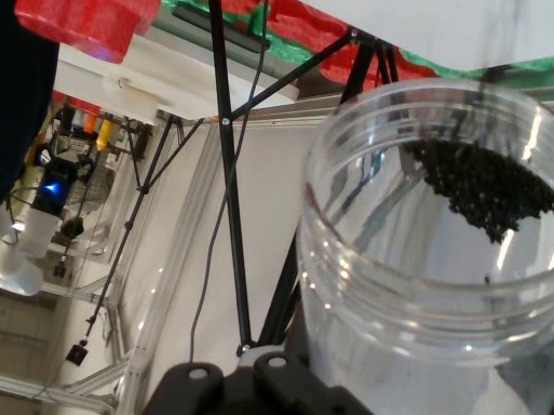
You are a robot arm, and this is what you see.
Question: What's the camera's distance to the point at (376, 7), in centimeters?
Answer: 60.7 cm.

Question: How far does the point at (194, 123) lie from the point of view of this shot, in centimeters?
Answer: 325.4 cm.

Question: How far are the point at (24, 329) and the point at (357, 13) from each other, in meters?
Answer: 4.336 m.

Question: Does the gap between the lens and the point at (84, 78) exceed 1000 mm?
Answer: Yes.

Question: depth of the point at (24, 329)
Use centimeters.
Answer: 446.5 cm.

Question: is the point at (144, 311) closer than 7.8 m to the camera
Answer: Yes.

